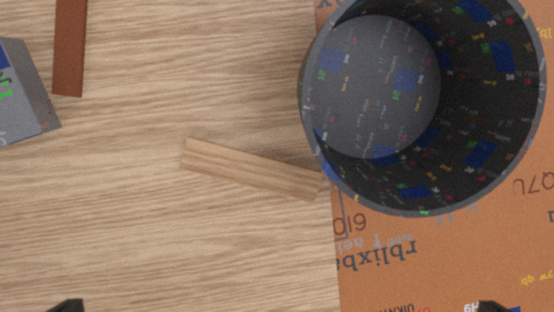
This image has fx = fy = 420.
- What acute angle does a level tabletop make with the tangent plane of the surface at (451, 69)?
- 83 degrees.
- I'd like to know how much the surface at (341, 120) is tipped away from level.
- 0 degrees.
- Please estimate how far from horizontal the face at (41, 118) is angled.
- 90 degrees.
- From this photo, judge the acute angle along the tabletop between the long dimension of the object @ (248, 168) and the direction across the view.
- 16 degrees.
